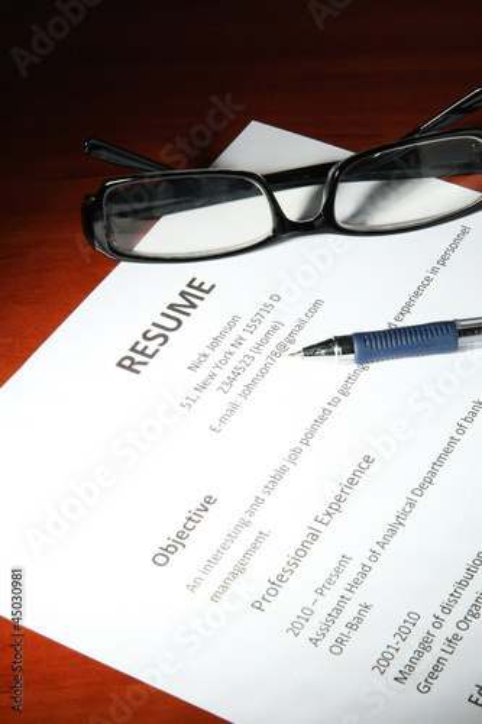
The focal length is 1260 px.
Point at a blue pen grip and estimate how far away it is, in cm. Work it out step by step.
Position in the image: (406, 342)
Edges: (355, 348), (458, 335)
Span in pixels = √((458 - 355)² + (348 - 335)²) = 104 px
True span ≈ 3.1 cm
Distance from the camera = focal length · true span / span in pixels = 1260 · 3.1 / 104 = 37.6 cm
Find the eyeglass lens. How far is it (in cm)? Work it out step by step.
Position in the image: (187, 216)
Edges: (106, 219), (271, 212)
Span in pixels = √((271 - 106)² + (219 - 212)²) = 165 px
True span ≈ 5.4 cm
Distance from the camera = focal length · true span / span in pixels = 1260 · 5.4 / 165 = 41.2 cm
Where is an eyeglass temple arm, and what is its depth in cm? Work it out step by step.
Position in the image: (122, 157)
Edges: (84, 145), (172, 170)
Span in pixels = √((172 - 84)² + (170 - 145)²) = 91 px
True span ≈ 2.9 cm
Distance from the camera = focal length · true span / span in pixels = 1260 · 2.9 / 91 = 40.2 cm
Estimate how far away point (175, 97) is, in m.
0.446
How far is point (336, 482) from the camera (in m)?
0.359
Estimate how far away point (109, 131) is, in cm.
44.0
